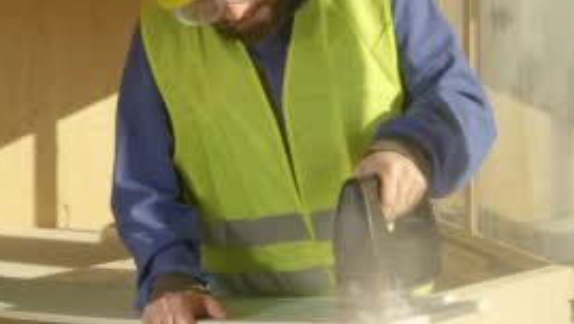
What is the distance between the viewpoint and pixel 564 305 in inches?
87.7

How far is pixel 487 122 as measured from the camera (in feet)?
7.08

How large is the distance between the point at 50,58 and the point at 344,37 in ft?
27.8

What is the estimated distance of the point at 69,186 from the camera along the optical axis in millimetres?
10545

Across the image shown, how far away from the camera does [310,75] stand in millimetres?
2314

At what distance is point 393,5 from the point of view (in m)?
2.33

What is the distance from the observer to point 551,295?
219 centimetres

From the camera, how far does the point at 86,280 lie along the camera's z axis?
3.72 meters

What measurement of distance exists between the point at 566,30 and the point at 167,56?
2557 millimetres

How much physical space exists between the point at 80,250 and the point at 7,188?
198 centimetres

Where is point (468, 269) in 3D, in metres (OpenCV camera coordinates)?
(0.90, 0.53, 5.78)

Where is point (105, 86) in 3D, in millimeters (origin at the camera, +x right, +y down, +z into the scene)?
(-1669, -696, 10511)

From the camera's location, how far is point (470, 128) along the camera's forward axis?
2094mm

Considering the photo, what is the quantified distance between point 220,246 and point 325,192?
0.99ft

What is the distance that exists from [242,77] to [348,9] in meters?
0.26

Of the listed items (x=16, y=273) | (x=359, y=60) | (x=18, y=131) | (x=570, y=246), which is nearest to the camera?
(x=359, y=60)

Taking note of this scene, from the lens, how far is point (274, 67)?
238 centimetres

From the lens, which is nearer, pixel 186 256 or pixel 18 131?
pixel 186 256

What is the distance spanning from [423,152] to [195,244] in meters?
0.64

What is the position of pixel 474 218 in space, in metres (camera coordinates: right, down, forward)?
(0.96, 0.29, 5.91)

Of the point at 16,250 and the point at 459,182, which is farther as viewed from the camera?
the point at 16,250

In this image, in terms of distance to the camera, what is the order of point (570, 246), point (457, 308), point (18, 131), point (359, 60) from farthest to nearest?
point (18, 131)
point (570, 246)
point (359, 60)
point (457, 308)

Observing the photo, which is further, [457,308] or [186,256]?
[186,256]
